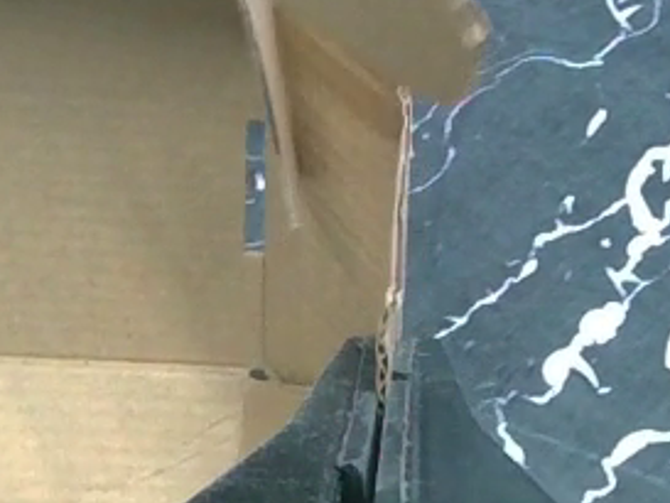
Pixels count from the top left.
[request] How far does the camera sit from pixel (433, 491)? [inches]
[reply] Roughly 3.4 in.
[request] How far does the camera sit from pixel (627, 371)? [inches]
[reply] Roughly 10.1 in.
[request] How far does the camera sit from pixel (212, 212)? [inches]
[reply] Roughly 7.7 in.
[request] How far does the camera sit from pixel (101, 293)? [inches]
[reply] Roughly 8.3 in.
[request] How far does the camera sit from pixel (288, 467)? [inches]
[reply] Roughly 3.7 in.
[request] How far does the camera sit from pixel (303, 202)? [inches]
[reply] Roughly 6.9 in.
